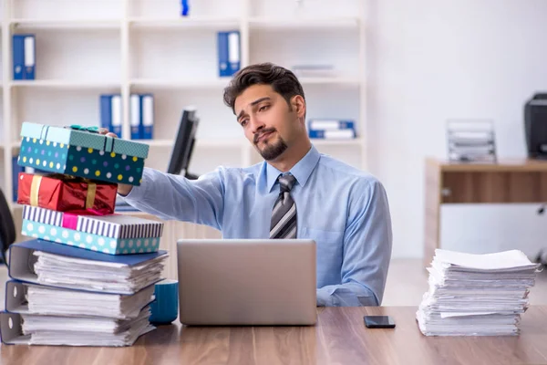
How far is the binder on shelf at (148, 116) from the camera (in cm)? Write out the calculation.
Edges: (147, 94), (147, 139)
Real span ≈ 31.6 cm
Span in the image = 139 − 94 = 45 px
Focal length ≈ 810 px
Distance from the camera = focal length × real span ÷ span in the image = 810 × 31.6 ÷ 45 = 568.8 cm
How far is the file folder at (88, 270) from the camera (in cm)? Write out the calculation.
Edges: (8, 261), (161, 274)
Real span ≈ 32.0 cm
Span in the image = √((161 − 8)² + (274 − 261)²) = 154 px
Distance from the camera = focal length × real span ÷ span in the image = 810 × 32.0 ÷ 154 = 168.3 cm
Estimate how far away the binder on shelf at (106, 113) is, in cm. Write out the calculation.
Edges: (109, 94), (109, 131)
Real span ≈ 25.7 cm
Span in the image = 131 − 94 = 37 px
Distance from the camera = focal length × real span ÷ span in the image = 810 × 25.7 ÷ 37 = 562.6 cm
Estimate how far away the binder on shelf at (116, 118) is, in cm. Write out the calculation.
Edges: (118, 94), (119, 136)
Real span ≈ 29.2 cm
Span in the image = √((119 − 118)² + (136 − 94)²) = 42 px
Distance from the camera = focal length × real span ÷ span in the image = 810 × 29.2 ÷ 42 = 563.1 cm
